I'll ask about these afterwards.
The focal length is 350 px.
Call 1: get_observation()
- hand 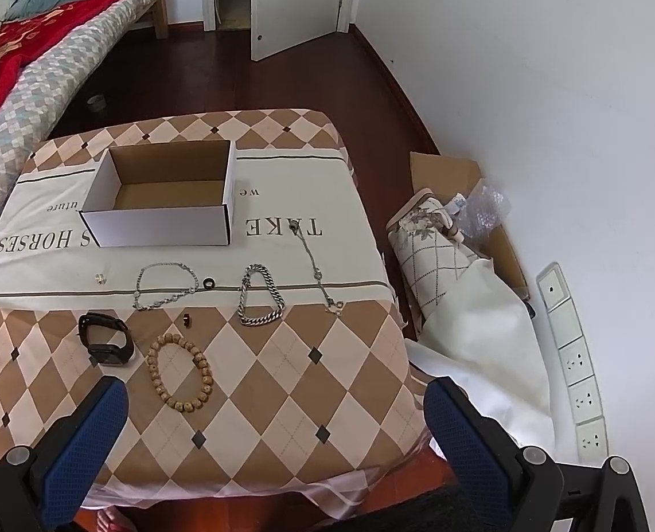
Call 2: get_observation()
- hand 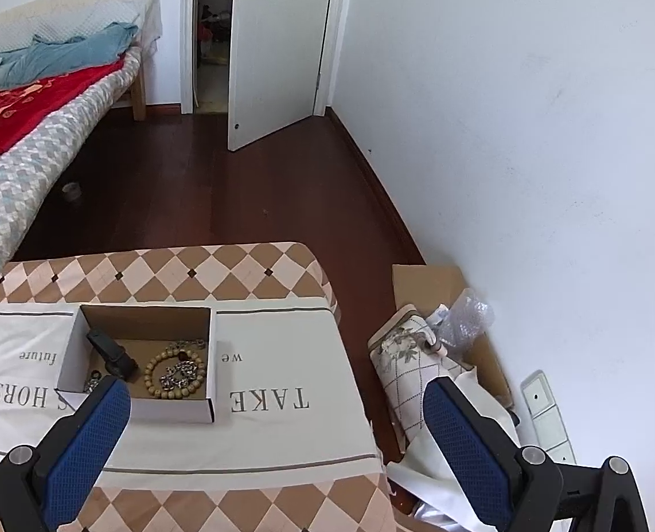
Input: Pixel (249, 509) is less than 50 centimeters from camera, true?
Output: yes
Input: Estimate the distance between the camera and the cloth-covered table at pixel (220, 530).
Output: about 28.3 centimeters
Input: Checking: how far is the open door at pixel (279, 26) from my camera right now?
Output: about 147.8 centimeters
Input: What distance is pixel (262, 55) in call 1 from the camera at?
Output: about 161.0 centimeters
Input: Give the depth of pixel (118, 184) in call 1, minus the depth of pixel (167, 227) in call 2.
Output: -80.9 centimeters
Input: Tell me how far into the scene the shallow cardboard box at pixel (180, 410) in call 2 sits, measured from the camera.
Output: about 33.3 centimeters
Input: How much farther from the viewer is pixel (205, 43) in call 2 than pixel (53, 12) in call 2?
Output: about 196.3 centimeters
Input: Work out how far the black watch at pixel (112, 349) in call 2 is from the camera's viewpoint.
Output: about 35.4 centimeters
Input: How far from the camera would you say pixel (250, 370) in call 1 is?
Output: about 34.6 centimeters
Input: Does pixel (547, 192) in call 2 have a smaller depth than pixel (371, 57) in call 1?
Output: yes
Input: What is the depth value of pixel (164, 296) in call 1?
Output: about 37.2 centimeters
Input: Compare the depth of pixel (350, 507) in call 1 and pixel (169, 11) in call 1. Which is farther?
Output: pixel (169, 11) in call 1
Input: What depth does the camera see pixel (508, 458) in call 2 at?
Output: about 7.0 centimeters
